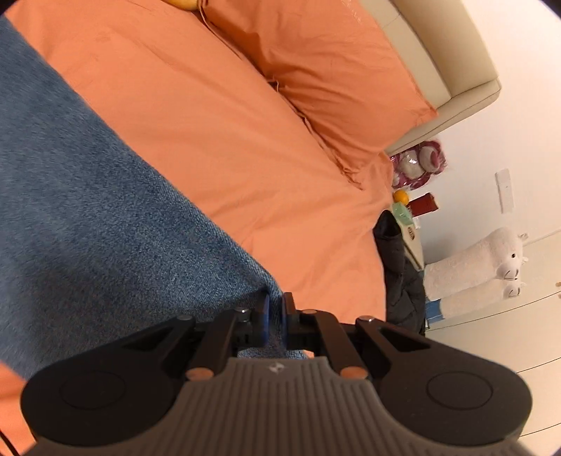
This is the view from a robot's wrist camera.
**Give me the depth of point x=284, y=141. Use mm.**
About 458 mm from the camera.

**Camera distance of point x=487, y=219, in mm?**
I'd estimate 1158 mm.

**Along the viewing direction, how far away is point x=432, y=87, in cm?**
Somewhere near 68.9 cm.

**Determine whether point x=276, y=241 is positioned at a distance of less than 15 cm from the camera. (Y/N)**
N

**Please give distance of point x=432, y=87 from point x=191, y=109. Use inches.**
32.3 in

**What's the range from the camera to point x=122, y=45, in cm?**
24.6 cm, roughly.

